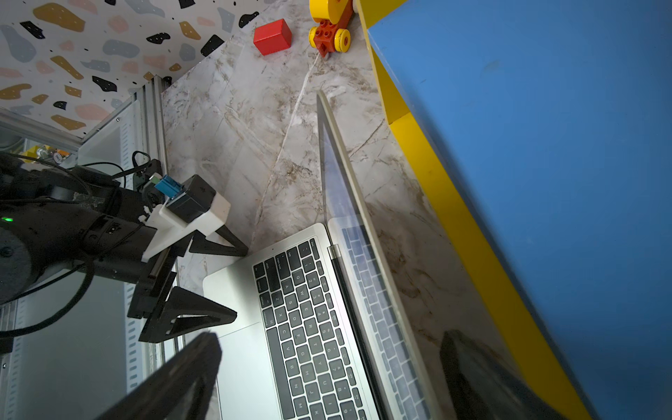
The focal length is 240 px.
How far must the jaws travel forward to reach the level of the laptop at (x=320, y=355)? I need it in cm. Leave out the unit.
11.3
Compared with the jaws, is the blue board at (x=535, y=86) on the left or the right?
right
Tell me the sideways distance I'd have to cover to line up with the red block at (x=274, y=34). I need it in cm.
left: 9.9
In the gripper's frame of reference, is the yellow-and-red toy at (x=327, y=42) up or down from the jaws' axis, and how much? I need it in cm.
up: 13.7
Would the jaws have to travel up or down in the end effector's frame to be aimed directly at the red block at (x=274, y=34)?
up
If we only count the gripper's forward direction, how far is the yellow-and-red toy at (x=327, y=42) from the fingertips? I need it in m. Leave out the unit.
0.350
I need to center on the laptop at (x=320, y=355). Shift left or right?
left
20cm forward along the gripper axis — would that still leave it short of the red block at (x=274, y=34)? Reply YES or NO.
YES.
